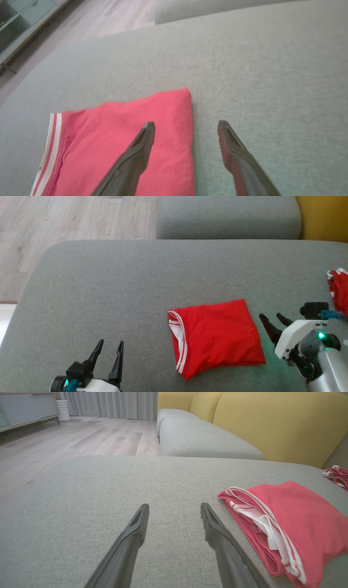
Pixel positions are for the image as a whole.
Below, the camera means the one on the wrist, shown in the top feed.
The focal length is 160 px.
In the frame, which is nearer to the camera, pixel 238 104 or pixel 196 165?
pixel 196 165

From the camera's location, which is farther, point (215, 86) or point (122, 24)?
point (122, 24)

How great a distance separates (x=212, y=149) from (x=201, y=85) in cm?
9.4

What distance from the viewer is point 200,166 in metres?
0.165

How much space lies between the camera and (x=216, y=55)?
252 mm

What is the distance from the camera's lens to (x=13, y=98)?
44.1 centimetres

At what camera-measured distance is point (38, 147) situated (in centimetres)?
27.8

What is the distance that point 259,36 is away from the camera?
0.251 m

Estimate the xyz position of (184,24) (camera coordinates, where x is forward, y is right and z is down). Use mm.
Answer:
(355, 23, -159)

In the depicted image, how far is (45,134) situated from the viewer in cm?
28.8

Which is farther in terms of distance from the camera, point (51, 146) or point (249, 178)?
point (51, 146)

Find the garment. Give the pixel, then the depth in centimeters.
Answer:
[112, 137], 19.2 centimeters

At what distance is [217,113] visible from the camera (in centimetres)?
19.2

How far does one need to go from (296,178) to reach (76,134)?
27.2cm

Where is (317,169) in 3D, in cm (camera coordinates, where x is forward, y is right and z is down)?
(12.9, 13.5, 6.7)

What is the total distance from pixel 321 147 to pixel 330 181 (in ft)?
0.103

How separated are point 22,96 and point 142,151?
516 mm

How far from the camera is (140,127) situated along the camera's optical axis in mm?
181
